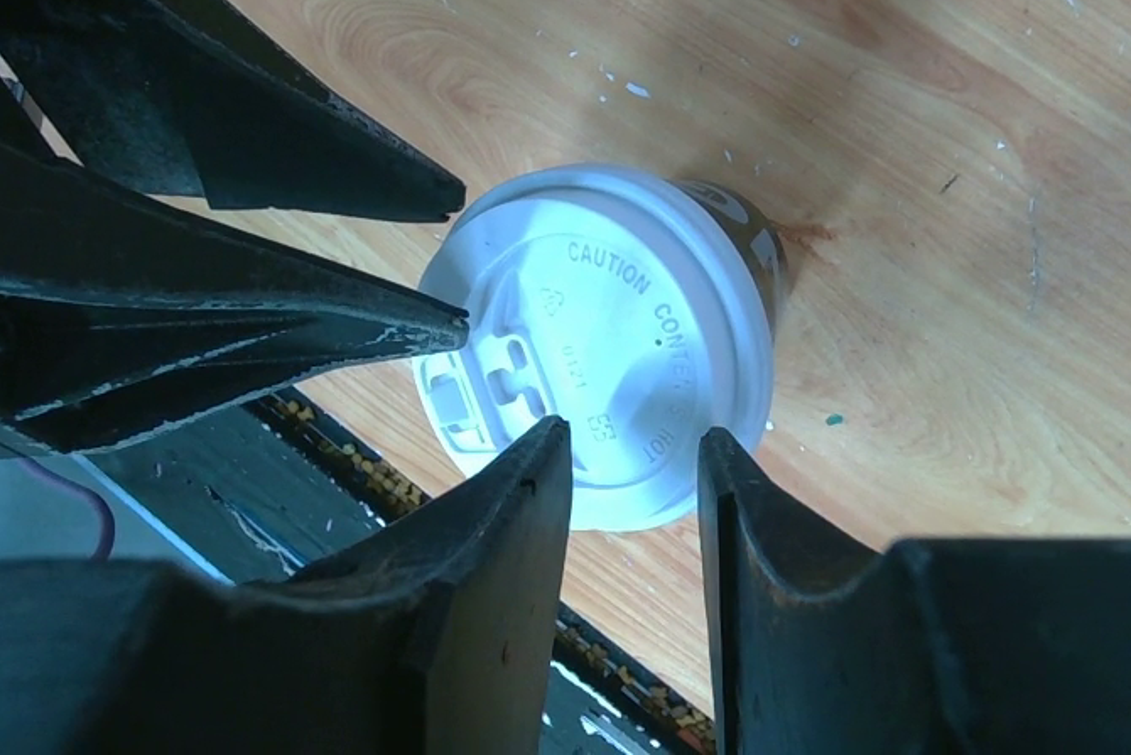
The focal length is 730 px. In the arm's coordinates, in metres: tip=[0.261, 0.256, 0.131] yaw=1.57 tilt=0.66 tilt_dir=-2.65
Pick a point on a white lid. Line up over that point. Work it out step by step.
White lid: at (591, 269)
Spot straight below the gripper: (647, 418)
Error right in the picture ≈ -0.012 m
Error up in the picture ≈ 0.031 m
Picture right, in the arm's axes = (cos(yaw), sin(yaw)) = (cos(1.57), sin(1.57)) = (0.001, 1.000)
Picture up, in the arm's axes = (-sin(yaw), cos(yaw)) = (-1.000, 0.001)
Move = error right · picture right + error up · picture up = -0.012 · (0.001, 1.000) + 0.031 · (-1.000, 0.001) = (-0.031, -0.012) m
Target = tip + move = (0.261, 0.256) + (-0.031, -0.012) = (0.230, 0.244) m
Distance to move = √((-0.031)² + (-0.012)²) = 0.033 m
Lined up before moving (within 0.02 m)? 0.033 ≥ 0.02, so no
